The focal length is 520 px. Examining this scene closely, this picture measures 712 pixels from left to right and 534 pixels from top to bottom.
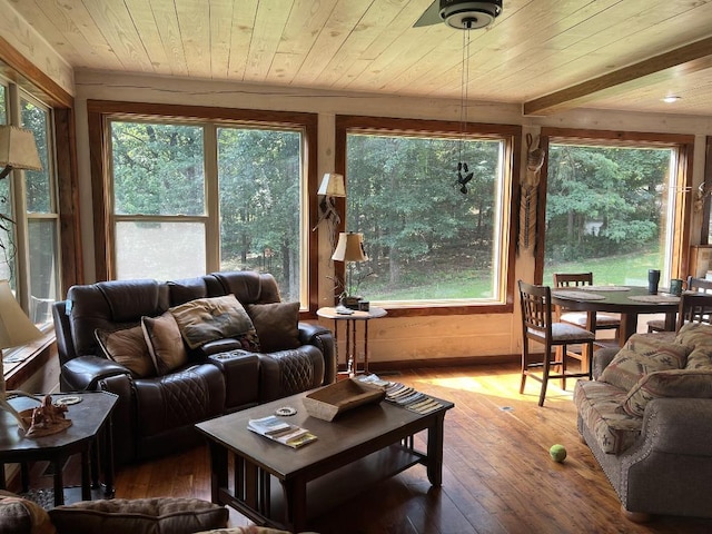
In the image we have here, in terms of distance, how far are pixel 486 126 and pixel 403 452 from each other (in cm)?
325

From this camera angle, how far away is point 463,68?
3730 mm

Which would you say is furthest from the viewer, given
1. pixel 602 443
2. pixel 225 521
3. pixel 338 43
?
pixel 338 43

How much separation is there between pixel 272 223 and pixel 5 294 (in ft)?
9.04

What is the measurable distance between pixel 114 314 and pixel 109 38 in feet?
5.61

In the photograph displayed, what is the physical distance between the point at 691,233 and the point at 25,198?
601 cm

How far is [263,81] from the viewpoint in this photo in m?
4.23

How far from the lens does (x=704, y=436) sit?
91.4 inches

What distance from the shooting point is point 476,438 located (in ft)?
11.1

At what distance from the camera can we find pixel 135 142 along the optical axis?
13.7 feet

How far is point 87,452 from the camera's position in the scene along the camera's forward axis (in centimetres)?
208

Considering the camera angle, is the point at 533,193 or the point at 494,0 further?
the point at 533,193

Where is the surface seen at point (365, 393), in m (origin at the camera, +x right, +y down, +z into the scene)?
(0.05, 0.65, 2.67)

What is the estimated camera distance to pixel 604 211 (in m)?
5.34

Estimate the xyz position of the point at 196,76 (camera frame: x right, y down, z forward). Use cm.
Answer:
(-125, -149, 407)

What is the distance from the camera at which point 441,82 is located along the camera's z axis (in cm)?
418

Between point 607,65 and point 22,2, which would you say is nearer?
point 22,2

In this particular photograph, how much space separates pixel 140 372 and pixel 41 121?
1949mm

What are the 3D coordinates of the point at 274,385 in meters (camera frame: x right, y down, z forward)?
(-0.54, 0.79, 3.46)

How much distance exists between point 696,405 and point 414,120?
3228mm

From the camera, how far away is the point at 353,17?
275 cm

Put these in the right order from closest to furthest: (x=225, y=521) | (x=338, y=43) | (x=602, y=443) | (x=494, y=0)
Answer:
(x=225, y=521) → (x=494, y=0) → (x=602, y=443) → (x=338, y=43)

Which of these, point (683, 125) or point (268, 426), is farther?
point (683, 125)
